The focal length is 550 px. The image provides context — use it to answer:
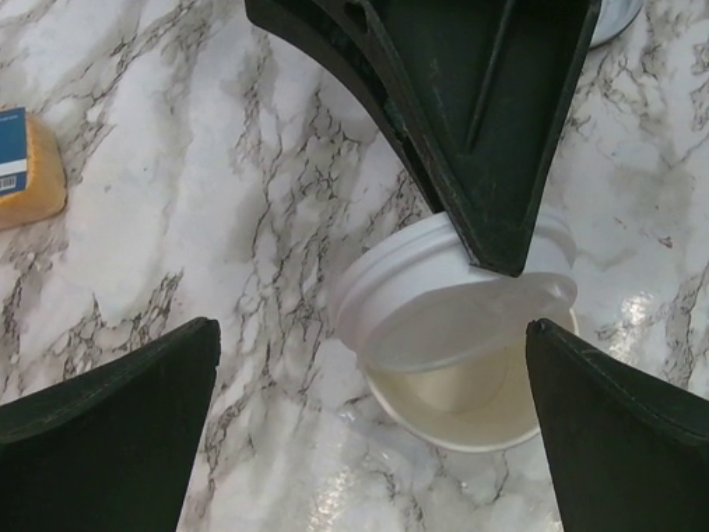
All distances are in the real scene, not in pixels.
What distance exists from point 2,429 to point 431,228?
0.116 m

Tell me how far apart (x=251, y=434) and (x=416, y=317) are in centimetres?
19.2

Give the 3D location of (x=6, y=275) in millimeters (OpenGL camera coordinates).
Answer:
(-226, -6, -370)

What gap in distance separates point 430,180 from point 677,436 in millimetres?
109

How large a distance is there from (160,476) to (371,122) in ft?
0.952

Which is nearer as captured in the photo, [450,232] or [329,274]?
[450,232]

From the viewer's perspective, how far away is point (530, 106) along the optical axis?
15.0 centimetres

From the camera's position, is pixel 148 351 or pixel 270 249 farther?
pixel 270 249

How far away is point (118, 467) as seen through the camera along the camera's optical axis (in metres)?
0.100

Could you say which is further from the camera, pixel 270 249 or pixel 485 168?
pixel 270 249

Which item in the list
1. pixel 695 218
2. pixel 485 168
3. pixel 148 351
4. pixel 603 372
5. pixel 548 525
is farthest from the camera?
pixel 695 218

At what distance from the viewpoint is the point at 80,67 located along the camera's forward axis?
406 millimetres

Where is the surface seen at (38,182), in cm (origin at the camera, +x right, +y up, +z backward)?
(-19.6, 5.2, -35.2)

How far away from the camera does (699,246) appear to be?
0.318 m

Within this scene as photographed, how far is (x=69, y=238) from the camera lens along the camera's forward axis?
1.218 ft

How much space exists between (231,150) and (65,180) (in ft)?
0.376

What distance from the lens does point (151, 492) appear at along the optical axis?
112 mm

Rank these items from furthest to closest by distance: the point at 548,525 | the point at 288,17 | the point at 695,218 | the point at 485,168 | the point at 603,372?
the point at 695,218 → the point at 548,525 → the point at 288,17 → the point at 485,168 → the point at 603,372

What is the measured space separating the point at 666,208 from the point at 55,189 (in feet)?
1.279

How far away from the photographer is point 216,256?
13.98 inches

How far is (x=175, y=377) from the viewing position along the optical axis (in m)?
0.125

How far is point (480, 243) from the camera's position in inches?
5.90

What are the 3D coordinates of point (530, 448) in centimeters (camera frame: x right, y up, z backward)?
(9.9, -10.3, -30.2)
